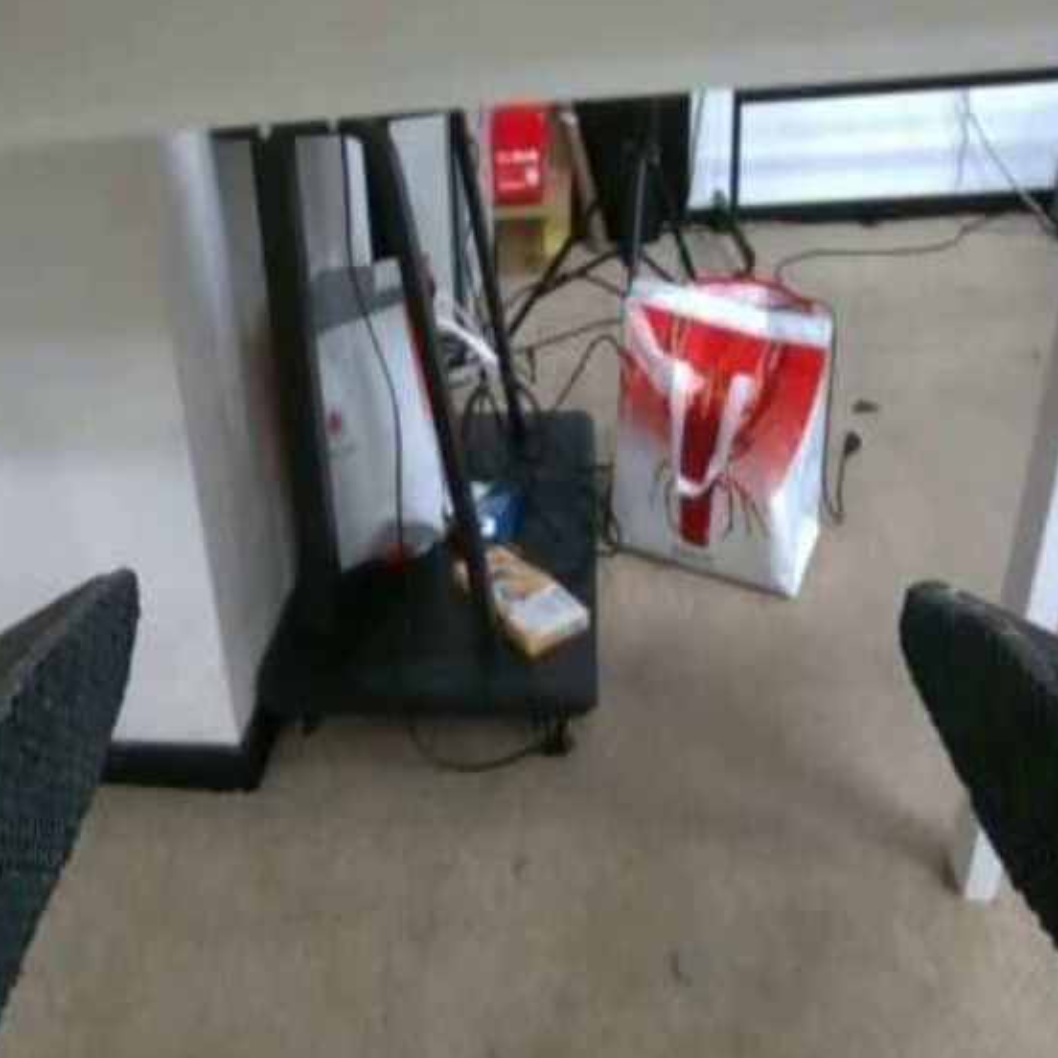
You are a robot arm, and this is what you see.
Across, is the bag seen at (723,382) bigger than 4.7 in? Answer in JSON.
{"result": true}
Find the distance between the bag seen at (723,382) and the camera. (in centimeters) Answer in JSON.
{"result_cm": 125.7}
